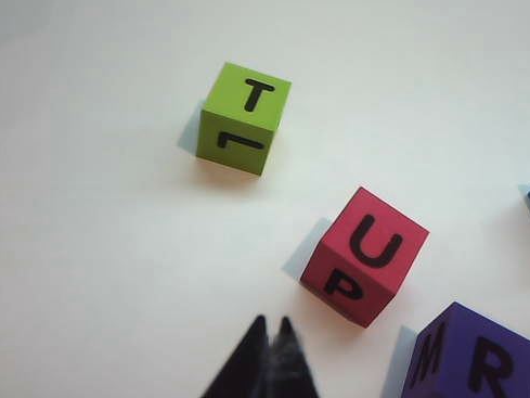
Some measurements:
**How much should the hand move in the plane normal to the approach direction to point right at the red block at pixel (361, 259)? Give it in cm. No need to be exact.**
3 cm to the right, then 11 cm down

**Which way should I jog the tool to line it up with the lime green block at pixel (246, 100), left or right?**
left

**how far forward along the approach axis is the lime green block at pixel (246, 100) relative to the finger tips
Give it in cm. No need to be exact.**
around 24 cm

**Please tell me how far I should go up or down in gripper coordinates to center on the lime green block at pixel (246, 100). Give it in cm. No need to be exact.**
6 cm down

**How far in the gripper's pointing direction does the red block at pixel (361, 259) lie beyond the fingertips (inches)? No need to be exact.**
around 6 in

